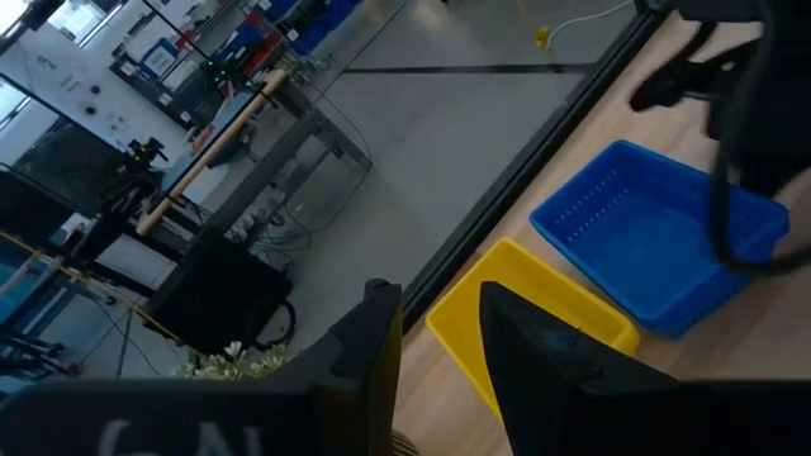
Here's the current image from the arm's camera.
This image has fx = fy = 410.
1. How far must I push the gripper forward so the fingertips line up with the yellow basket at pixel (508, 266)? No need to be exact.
About 282 mm.
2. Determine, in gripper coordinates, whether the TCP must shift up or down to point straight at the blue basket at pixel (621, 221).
Down.
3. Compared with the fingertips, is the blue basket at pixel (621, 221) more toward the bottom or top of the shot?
Top.
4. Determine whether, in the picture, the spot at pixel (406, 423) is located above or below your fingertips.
Below.
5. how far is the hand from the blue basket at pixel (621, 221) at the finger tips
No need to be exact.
About 365 mm.
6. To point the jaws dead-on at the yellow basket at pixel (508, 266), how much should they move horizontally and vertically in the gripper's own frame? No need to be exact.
Right 90 mm / down 118 mm.
